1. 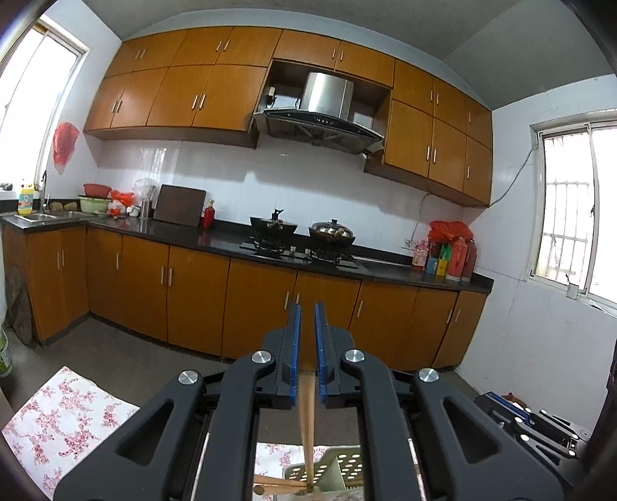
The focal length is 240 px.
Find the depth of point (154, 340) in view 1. 1.35m
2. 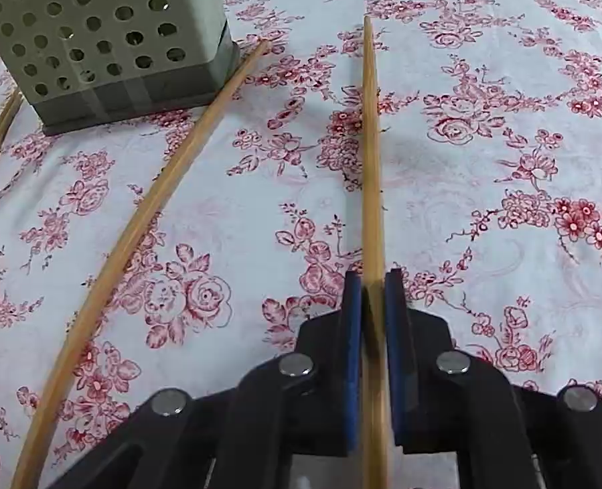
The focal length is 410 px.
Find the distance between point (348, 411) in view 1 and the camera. 1.17m
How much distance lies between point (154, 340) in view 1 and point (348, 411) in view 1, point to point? 1.39m
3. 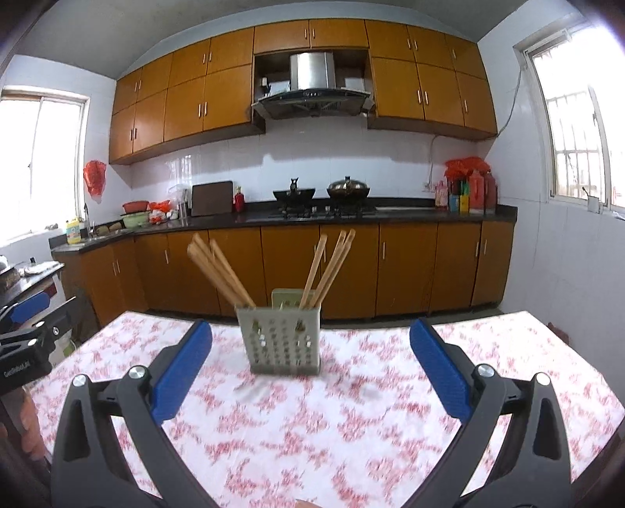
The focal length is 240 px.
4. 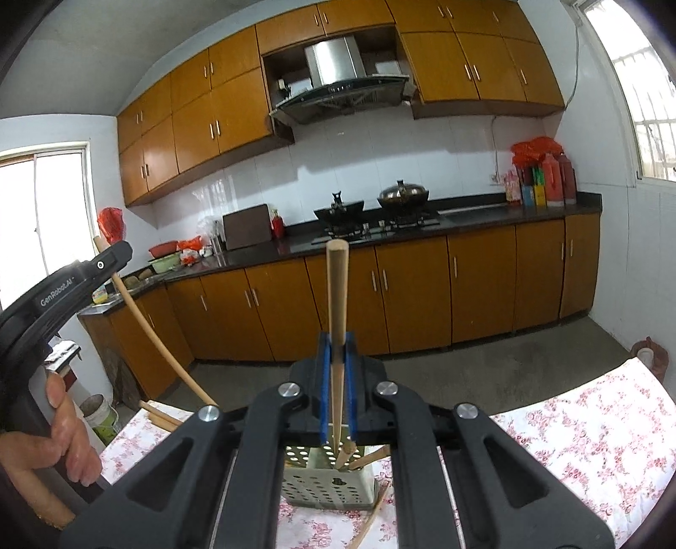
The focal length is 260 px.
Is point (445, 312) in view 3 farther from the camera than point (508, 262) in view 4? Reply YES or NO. YES
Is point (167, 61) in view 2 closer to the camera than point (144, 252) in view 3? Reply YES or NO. YES
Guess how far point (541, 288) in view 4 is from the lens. 1.21m
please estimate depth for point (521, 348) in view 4 1.26m
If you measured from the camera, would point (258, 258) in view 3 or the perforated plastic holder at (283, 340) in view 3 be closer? the perforated plastic holder at (283, 340) in view 3
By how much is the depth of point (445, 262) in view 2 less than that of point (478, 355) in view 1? 1.31m
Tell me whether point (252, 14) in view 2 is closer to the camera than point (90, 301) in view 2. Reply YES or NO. NO
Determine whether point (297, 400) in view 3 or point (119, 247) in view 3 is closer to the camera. point (297, 400) in view 3
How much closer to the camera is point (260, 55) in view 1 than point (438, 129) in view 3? 0.35m
